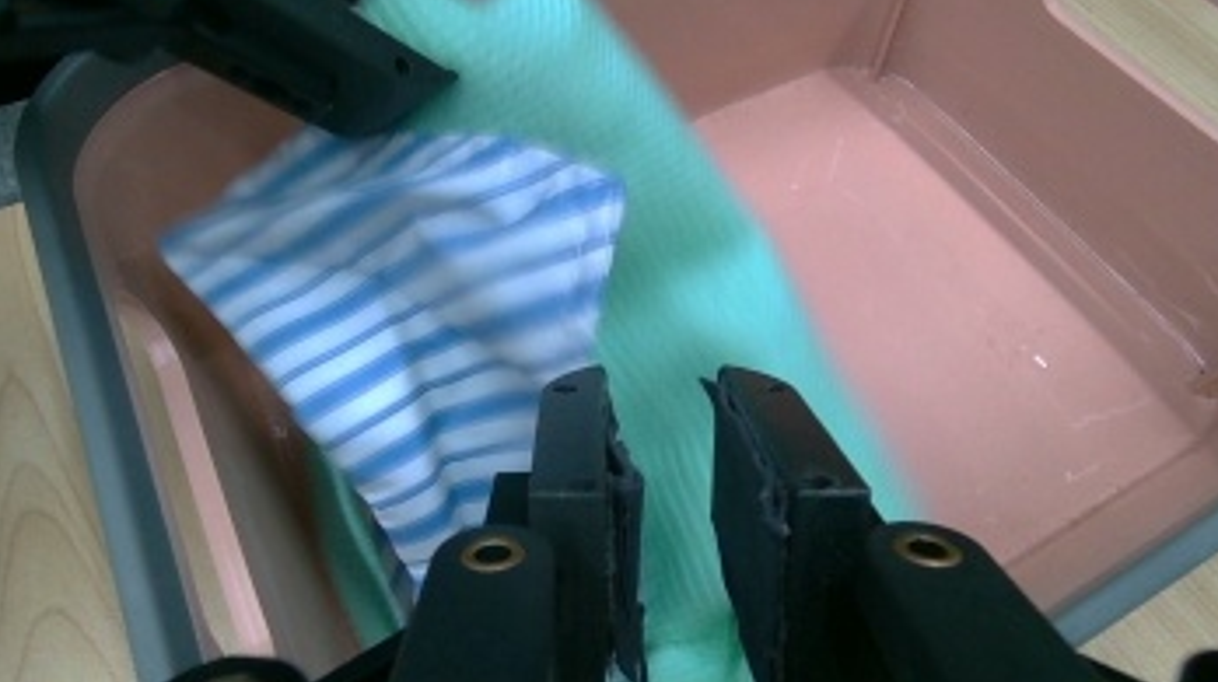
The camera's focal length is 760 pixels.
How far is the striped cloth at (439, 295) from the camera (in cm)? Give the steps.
Real span ≈ 6.4 cm
Edge pixels: (294, 408), (599, 173)
Apparent span = √((599 - 294)² + (408 - 173)²) = 385 px
Distance from the camera = focal length × real span / apparent span = 760 × 6.4 / 385 = 12.6 cm
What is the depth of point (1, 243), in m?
0.248
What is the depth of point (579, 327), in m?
0.123
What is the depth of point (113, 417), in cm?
12.4
